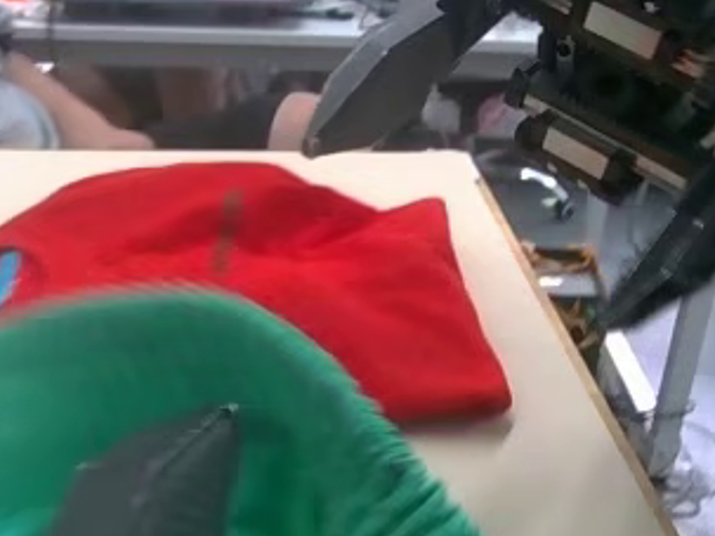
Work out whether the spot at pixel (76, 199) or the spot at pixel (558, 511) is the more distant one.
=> spot at pixel (76, 199)
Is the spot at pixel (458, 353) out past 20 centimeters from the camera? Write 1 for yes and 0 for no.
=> 1
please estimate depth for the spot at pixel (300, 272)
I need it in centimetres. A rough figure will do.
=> 42
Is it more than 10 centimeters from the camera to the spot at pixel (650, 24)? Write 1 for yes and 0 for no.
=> 1
